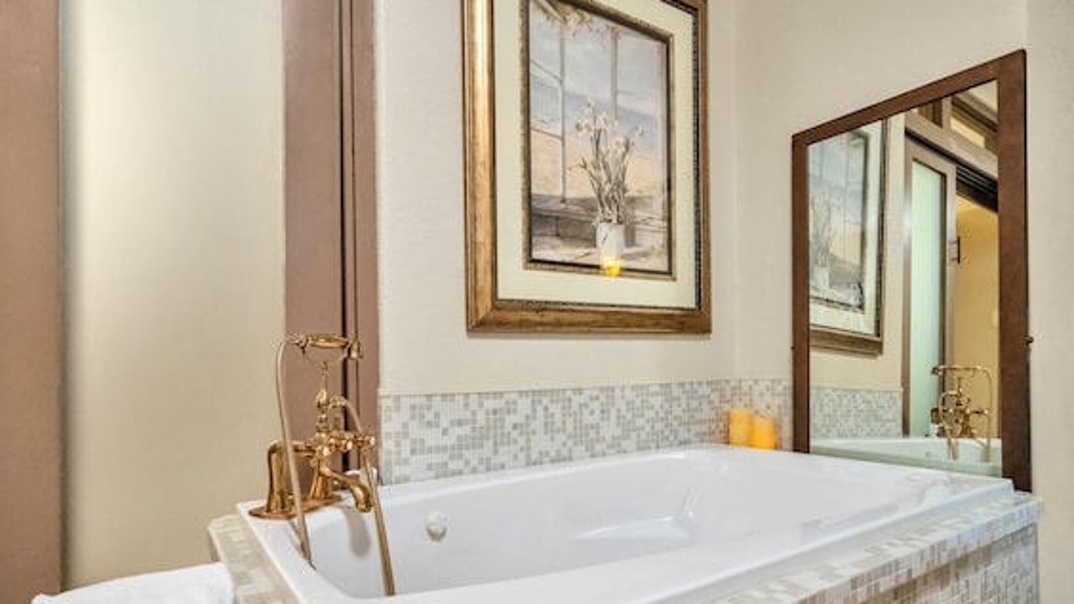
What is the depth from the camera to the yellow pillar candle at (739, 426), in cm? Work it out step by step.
Edge pixels: (739, 407), (739, 446)
Actual size across the line of sight ~ 14.8 cm
Size in pixels = 446 - 407 = 39 px
Focal length ~ 550 px
Distance from the camera = focal length * actual size / size in pixels = 550 * 14.8 / 39 = 208.7 cm
